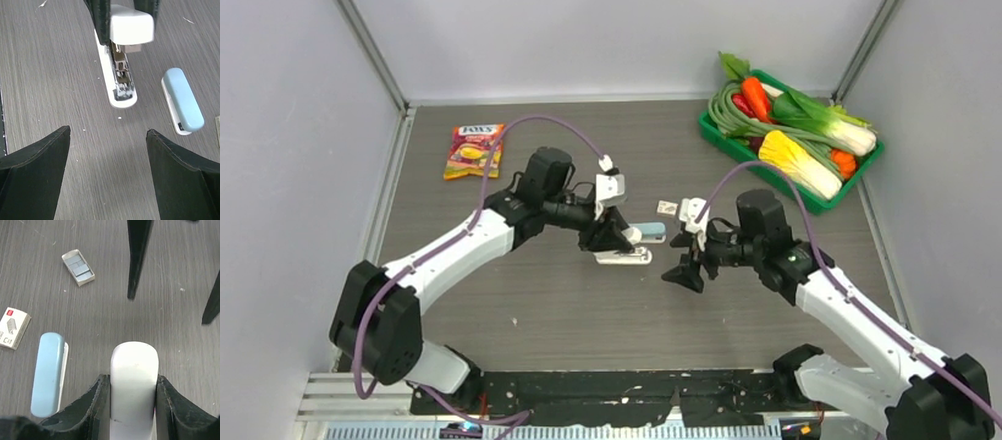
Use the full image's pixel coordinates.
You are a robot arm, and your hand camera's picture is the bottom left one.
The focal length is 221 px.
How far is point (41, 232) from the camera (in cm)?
37.7
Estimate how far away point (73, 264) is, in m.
0.36
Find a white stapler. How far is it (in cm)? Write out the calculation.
Position in the image: (133, 402)
Endpoints: (110, 410), (154, 412)
Size in the image = sqrt((154 - 110)^2 + (412 - 410)^2) = 44 px
True size ≈ 2.6 cm
Depth = focal length * true size / size in the image = 221 * 2.6 / 44 = 13.1 cm
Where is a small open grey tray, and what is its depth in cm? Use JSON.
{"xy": [78, 267], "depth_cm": 35.1}
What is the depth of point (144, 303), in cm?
35.9
